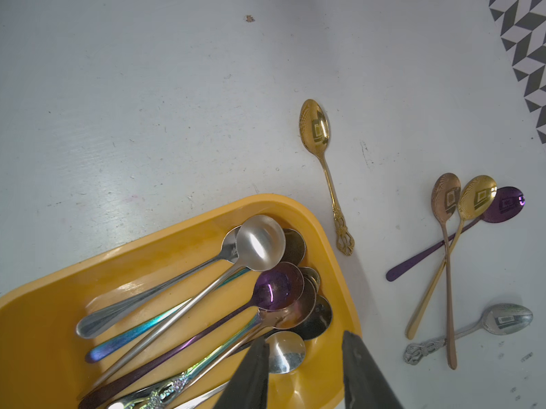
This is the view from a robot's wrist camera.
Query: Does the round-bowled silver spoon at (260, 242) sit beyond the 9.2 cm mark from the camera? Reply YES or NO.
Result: YES.
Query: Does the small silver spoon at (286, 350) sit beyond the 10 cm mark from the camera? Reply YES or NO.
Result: YES.
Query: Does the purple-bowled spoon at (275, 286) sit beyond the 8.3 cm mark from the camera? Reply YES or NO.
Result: YES.
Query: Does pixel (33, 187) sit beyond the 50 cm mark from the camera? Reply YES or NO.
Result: NO.
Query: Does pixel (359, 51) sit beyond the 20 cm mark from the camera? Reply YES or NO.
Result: YES.
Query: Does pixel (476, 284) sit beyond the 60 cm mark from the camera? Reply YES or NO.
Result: NO.
